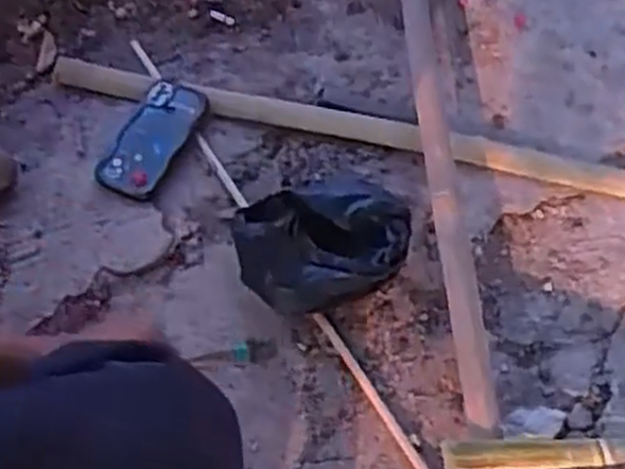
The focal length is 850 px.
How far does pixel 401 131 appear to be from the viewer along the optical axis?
111.5 centimetres

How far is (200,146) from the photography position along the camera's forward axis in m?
1.11

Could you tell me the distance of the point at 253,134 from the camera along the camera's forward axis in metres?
1.12

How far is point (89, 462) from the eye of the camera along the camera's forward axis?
0.47m

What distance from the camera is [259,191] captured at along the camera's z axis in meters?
1.08

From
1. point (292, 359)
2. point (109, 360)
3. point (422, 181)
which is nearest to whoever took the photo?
point (109, 360)

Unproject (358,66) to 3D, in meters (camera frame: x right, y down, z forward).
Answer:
(0.063, -0.233, 1.182)

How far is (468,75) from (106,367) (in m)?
0.83

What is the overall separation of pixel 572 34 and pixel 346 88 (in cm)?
33.7

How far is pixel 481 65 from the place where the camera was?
3.936ft

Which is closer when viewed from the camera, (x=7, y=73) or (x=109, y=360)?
(x=109, y=360)

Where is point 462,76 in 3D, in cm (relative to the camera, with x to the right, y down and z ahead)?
(20.7, -21.8, 118.3)

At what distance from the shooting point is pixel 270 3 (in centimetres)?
122.3

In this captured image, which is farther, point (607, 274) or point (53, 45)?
point (53, 45)

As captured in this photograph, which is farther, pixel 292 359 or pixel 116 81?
pixel 116 81

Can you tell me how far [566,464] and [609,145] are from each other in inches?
18.46

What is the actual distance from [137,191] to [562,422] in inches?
22.16

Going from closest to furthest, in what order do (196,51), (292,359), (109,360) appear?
1. (109,360)
2. (292,359)
3. (196,51)

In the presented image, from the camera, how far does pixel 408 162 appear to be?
1.09 metres

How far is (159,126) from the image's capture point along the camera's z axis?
1.08 metres

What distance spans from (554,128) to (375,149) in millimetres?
239

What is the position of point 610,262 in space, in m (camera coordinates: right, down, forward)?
(0.358, 0.034, 1.033)

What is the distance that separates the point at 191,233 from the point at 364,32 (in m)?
0.40
